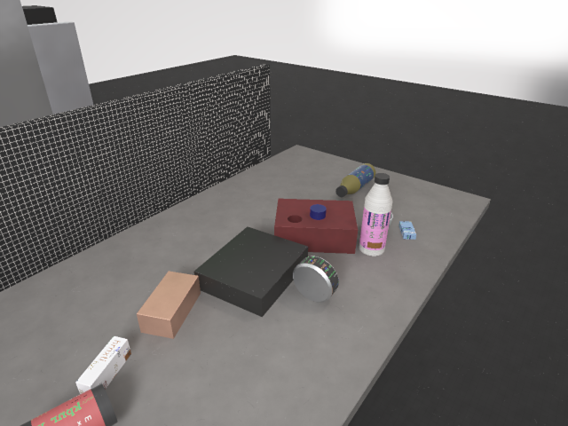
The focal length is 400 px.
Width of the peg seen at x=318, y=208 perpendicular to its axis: 4 centimeters
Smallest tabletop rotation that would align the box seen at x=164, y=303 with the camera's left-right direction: 77 deg
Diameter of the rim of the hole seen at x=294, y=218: 3 centimeters
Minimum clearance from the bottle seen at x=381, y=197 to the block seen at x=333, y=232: 1 centimeter
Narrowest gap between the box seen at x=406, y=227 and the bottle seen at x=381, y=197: 6 centimeters
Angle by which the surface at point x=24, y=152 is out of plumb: 0 deg
